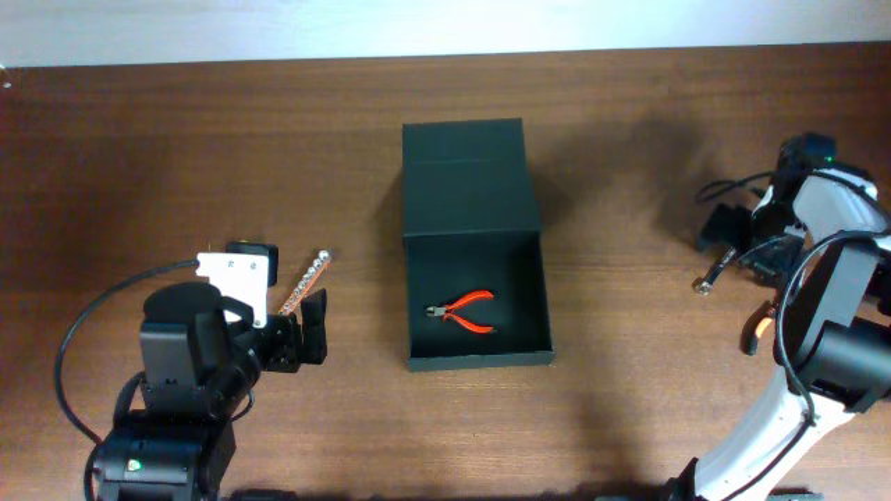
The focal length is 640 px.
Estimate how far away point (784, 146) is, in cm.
82.4
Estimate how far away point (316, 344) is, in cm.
62.6
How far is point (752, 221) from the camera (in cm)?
84.0
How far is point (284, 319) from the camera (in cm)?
59.3
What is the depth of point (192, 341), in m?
0.477
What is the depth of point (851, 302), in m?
0.518
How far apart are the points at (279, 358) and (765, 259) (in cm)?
64.6
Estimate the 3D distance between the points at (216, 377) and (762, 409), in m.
0.502
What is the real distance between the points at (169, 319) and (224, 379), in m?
0.088
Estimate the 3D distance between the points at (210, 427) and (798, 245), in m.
0.775
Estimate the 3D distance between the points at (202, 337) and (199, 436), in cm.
7.5
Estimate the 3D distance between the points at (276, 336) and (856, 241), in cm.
51.3
